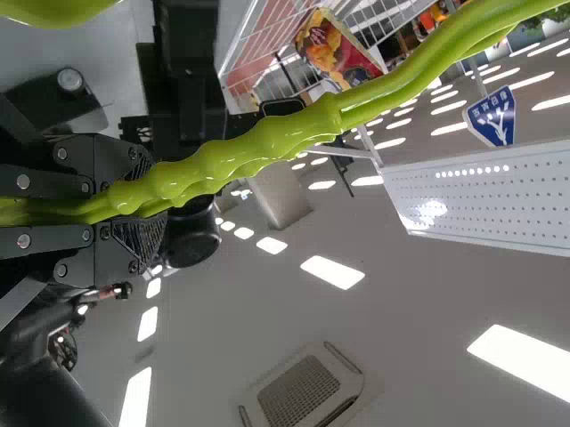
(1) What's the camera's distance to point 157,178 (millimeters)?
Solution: The camera is 128 mm from point 157,178.
